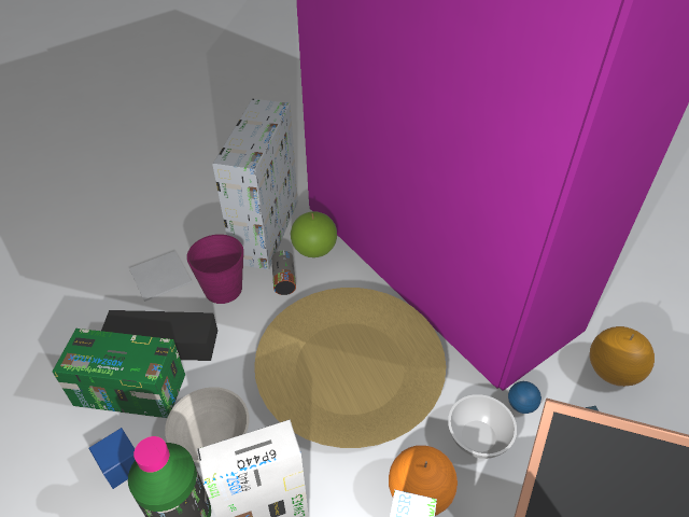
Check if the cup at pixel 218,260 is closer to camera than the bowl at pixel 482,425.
No.

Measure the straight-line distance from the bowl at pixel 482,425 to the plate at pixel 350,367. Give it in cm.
18.3cm.

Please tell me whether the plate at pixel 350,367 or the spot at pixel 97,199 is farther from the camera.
The spot at pixel 97,199.

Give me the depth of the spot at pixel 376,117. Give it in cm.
75.8cm.

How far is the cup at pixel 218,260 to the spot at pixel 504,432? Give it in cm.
46.6cm.

